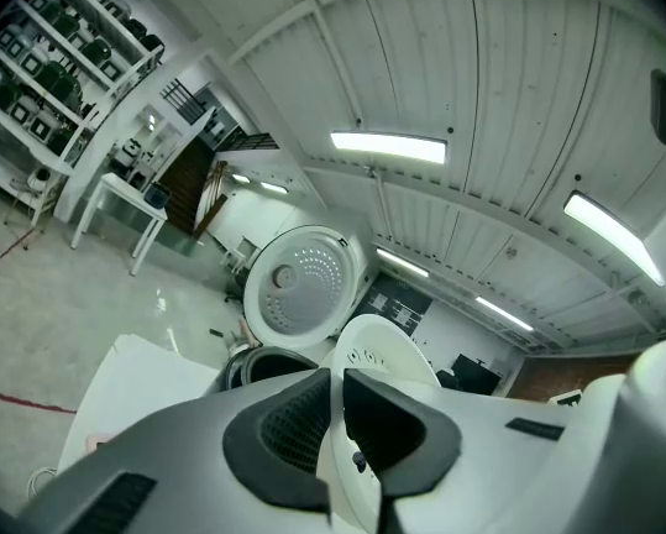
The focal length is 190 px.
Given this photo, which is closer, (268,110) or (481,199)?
(481,199)

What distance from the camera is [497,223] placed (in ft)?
5.227

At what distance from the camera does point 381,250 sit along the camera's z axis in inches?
150.95

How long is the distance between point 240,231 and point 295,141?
294.0 cm

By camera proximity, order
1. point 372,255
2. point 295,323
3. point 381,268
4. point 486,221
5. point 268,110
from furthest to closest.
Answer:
point 381,268
point 372,255
point 268,110
point 486,221
point 295,323

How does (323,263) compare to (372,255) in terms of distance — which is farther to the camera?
(372,255)

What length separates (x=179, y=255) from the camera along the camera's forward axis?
7.865 ft

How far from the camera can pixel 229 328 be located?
208.3 cm

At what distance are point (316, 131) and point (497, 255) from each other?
124.59 inches

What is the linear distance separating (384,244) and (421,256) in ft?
2.845

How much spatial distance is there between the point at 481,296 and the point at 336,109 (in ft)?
12.210

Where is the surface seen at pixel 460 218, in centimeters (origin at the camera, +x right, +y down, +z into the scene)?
(168.3, -66.9, 216.6)

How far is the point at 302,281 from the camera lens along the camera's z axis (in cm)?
36.6

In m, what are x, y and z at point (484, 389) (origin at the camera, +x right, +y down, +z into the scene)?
(3.620, 2.885, 3.141)

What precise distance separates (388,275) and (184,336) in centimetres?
493.7

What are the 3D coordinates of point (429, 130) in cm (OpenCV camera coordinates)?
(91.2, -132.6, 145.9)

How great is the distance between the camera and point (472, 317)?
3.936 metres

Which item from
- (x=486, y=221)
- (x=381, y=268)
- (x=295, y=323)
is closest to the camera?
(x=295, y=323)

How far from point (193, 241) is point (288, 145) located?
299.5 centimetres

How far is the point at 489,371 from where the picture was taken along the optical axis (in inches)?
129.32

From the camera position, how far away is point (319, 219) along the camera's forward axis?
162.97 inches

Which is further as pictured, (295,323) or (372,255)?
(372,255)

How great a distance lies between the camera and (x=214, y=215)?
3983 mm
